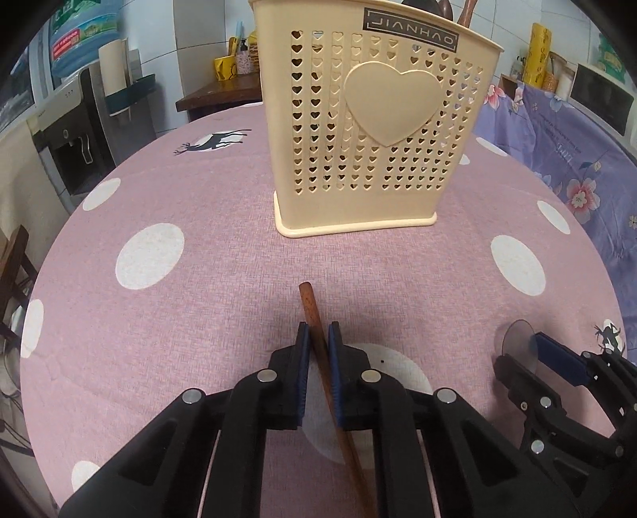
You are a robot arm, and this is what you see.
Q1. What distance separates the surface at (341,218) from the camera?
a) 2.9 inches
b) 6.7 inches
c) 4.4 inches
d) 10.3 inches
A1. b

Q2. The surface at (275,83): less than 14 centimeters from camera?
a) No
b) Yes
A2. b

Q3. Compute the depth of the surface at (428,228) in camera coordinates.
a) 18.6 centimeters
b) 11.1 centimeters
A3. a

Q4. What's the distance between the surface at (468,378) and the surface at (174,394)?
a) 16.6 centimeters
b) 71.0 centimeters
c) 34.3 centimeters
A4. a

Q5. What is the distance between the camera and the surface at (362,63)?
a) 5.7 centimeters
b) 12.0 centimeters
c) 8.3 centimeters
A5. c

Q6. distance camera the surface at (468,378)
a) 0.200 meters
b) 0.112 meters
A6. b

